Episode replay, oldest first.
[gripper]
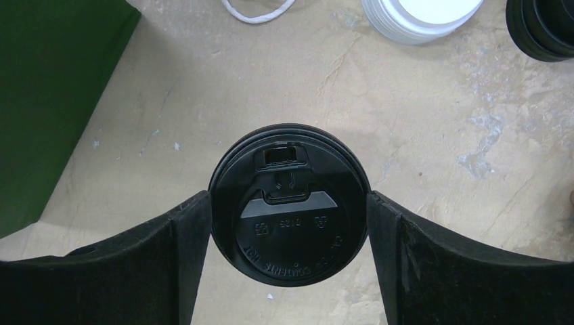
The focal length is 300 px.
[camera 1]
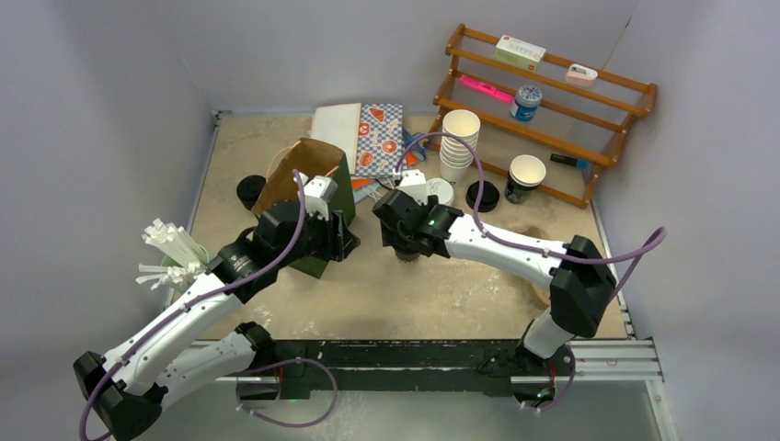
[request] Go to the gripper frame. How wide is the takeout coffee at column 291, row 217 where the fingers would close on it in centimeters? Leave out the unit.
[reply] 7.6
